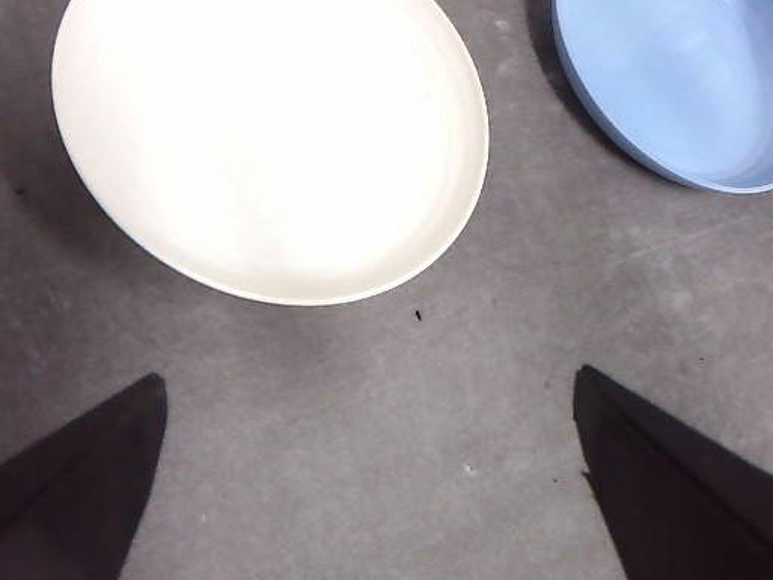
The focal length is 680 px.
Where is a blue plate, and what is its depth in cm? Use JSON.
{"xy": [686, 47], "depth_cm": 45.8}
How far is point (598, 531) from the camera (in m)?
0.325
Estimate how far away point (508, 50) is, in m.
0.409
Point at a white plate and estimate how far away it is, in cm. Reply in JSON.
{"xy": [268, 104], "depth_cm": 33.9}
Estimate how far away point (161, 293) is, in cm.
29.5
